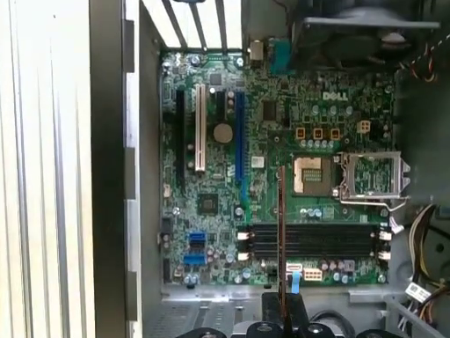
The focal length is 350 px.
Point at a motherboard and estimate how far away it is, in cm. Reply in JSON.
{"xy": [242, 115], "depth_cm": 35.9}
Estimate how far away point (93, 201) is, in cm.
21.0
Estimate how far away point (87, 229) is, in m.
0.377
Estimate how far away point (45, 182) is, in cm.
37.1
